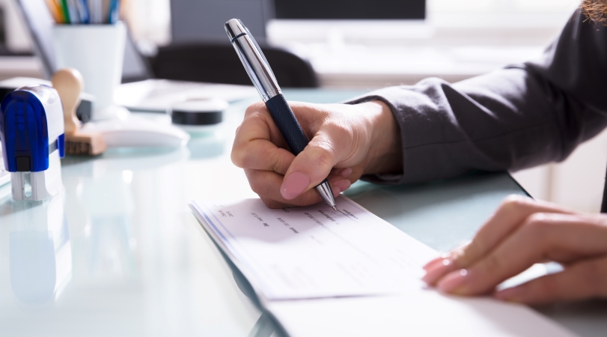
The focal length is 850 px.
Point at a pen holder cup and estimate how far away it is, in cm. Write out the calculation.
Position in the image: (93, 60)
Endpoints: (79, 25), (115, 116)
Apparent size = √((115 − 79)² + (116 − 25)²) = 98 px
Actual size ≈ 9.4 cm
Depth = focal length × actual size / apparent size = 850 × 9.4 / 98 = 81.5 cm
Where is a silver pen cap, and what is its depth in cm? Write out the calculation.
Position in the image: (252, 59)
Endpoints: (230, 19), (273, 96)
Apparent size = √((273 − 230)² + (96 − 19)²) = 88 px
Actual size ≈ 5.8 cm
Depth = focal length × actual size / apparent size = 850 × 5.8 / 88 = 56.0 cm
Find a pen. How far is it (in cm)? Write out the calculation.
Position in the image: (272, 95)
Endpoints: (230, 20), (335, 210)
Apparent size = √((335 − 230)² + (210 − 20)²) = 217 px
Actual size ≈ 14.3 cm
Depth = focal length × actual size / apparent size = 850 × 14.3 / 217 = 56.0 cm
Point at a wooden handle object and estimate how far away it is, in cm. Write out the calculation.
Position in the image: (69, 95)
Endpoints: (66, 68), (72, 133)
Apparent size = √((72 − 66)² + (133 − 68)²) = 65 px
Actual size ≈ 5.3 cm
Depth = focal length × actual size / apparent size = 850 × 5.3 / 65 = 69.3 cm
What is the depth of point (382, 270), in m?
0.458
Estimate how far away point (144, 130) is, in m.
0.715
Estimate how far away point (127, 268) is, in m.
0.473
